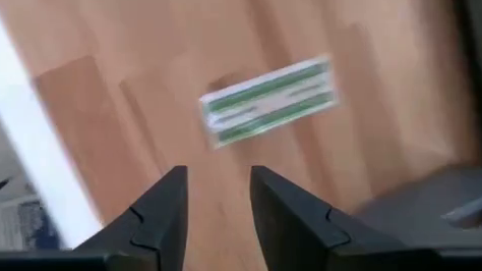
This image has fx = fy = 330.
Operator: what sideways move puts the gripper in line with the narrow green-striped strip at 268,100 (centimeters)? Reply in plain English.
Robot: The side-to-side move that centers the gripper on the narrow green-striped strip at 268,100 is 3.9 centimeters to the right.
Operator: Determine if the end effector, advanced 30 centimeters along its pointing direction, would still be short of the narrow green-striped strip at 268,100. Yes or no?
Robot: No
